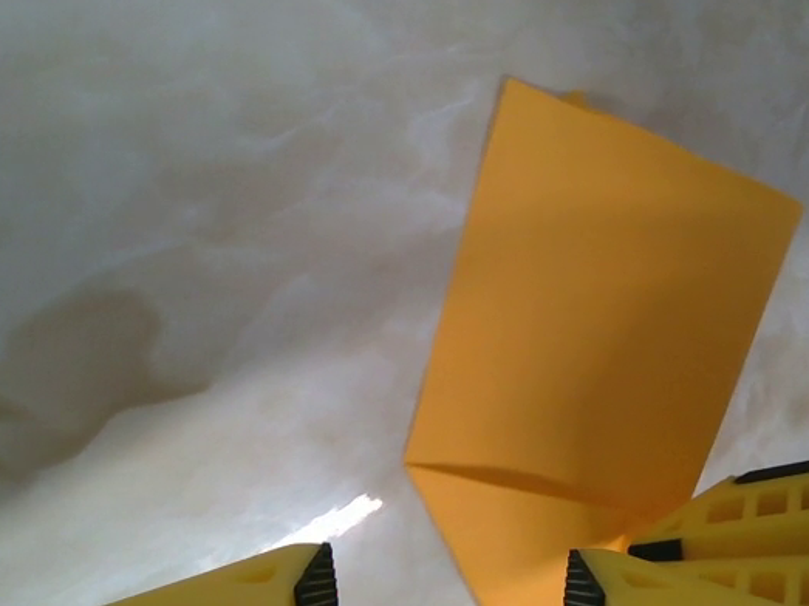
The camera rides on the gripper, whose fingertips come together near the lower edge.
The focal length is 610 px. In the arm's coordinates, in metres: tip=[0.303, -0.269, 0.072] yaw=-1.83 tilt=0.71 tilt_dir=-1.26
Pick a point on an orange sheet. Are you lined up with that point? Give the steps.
Orange sheet: at (619, 257)
Where the gripper would land, going straight down: (304, 483)
Gap right in the image ~ 0.095 m
Gap up in the image ~ 0.055 m
Image right, in the arm's axes = (cos(yaw), sin(yaw)) = (cos(-1.83), sin(-1.83)) = (-0.256, -0.967)
Image up, in the arm's axes = (-sin(yaw), cos(yaw)) = (0.967, -0.256)
Move = gap right * image right + gap up * image up = 0.095 * (-0.256, -0.967) + 0.055 * (0.967, -0.256) = (0.029, -0.106) m
Target = tip + move = (0.303, -0.269) + (0.029, -0.106) = (0.332, -0.375) m
Length of the move = sqrt(0.029**2 + (-0.106)**2) = 0.110 m
Lined up (within 0.02 m)? 0.110 >= 0.02, so no
